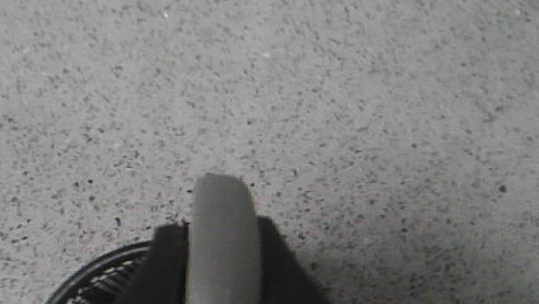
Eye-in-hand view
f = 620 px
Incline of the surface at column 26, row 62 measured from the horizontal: 0 deg
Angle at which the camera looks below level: 72 deg
